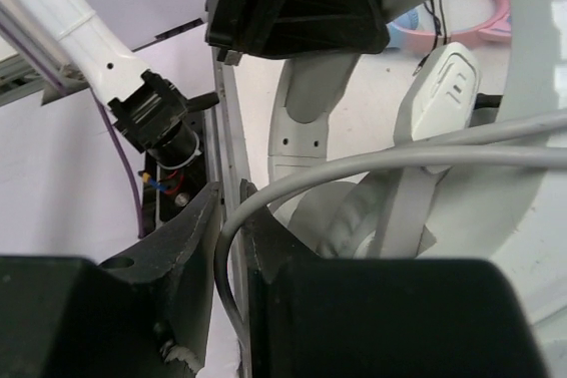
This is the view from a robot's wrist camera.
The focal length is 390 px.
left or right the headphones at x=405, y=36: Right.
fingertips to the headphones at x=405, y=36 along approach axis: 329 mm.
